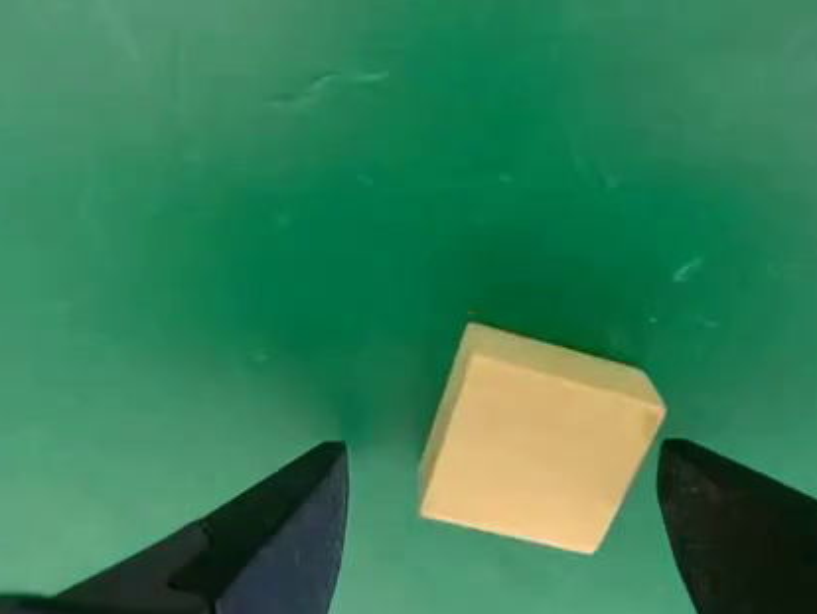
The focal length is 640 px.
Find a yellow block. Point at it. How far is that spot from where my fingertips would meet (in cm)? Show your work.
Where the fingertips would meet: pixel (499, 463), depth ≈ 10.9 cm
Yellow block: pixel (551, 411), depth ≈ 9.8 cm
Forward = object depth - fingertip depth = 9.8 - 10.9 = -1.1 cm
Right of the fingertips ≈ 0.7 cm
Down from the fingertips ≈ -1.0 cm
Straight-line distance = √(forward² + right² + down²) = √((-1.1)² + 0.7² + (-1.0)²) = 1.6 cm
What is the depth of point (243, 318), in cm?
10.9
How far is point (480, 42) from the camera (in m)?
0.089
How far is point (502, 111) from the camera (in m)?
0.093
